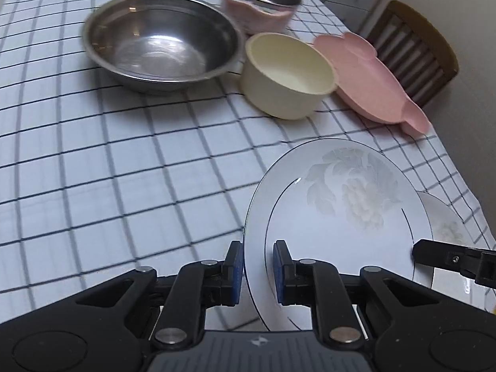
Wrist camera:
A list sorted from nearest to farthest from the camera puts the dark grid seen at x=83, y=158 before the wooden chair seen at x=416, y=46. Is that order wrong or correct?
correct
Does dragging the dark grid seen at x=83, y=158 rightward take it away from the middle of the image?
no
Sweeping your gaze down the frame from its upper edge, which would you notice first, the wooden chair seen at x=416, y=46 or the dark grid seen at x=83, y=158?
the wooden chair
